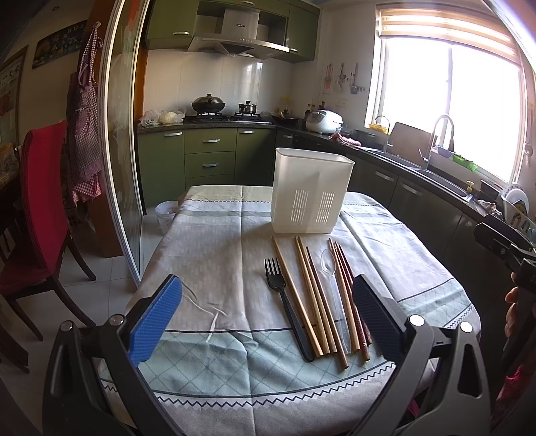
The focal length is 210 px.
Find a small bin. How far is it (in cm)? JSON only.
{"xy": [310, 180], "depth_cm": 35.2}
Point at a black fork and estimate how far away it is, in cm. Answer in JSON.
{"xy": [276, 280], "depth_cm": 29.4}
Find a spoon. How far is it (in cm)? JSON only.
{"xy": [326, 259], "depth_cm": 35.0}
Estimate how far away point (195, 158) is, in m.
1.647
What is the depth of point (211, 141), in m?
1.629
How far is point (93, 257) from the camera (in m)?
1.116
